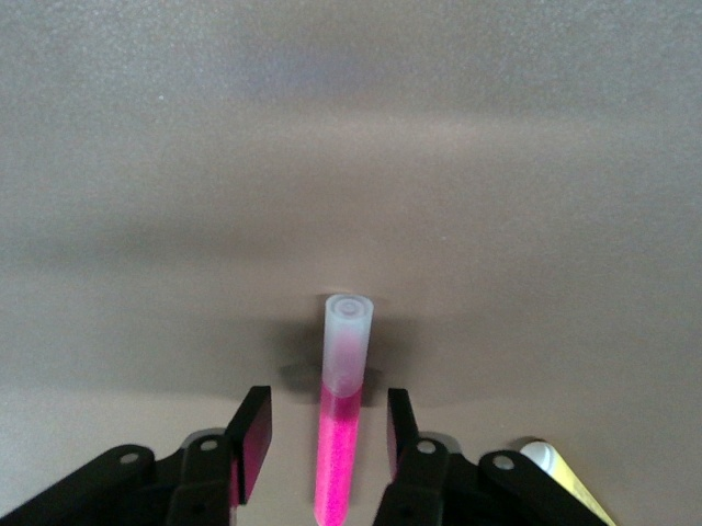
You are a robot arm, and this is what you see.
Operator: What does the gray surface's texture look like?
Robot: Fine and speckled
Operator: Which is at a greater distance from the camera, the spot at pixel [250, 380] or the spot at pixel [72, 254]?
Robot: the spot at pixel [250, 380]
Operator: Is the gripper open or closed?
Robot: Open
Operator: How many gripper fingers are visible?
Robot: There are two gripper fingers visible.
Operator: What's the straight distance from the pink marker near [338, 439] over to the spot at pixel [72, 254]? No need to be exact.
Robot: 0.12 m
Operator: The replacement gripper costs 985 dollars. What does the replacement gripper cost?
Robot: The replacement gripper costs 985 dollars.
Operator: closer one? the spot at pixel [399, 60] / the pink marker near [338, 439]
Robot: the spot at pixel [399, 60]
